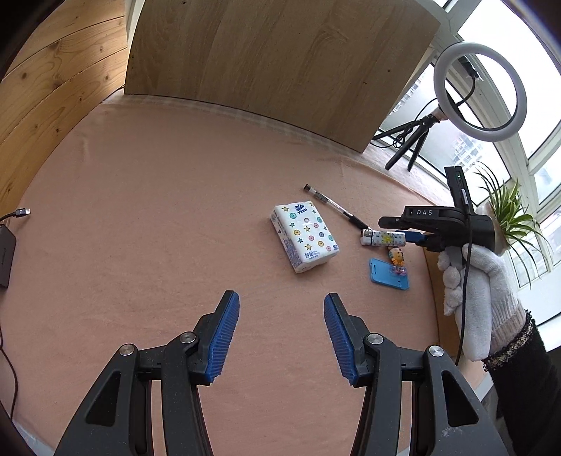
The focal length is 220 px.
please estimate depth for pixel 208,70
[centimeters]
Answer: 28.6 centimeters
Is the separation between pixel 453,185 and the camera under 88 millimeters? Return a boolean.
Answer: false
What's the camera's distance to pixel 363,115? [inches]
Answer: 14.7 inches
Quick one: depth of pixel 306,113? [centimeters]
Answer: 37.3 centimeters
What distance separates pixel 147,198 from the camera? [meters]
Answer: 0.207 meters
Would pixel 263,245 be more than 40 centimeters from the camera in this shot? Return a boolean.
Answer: false
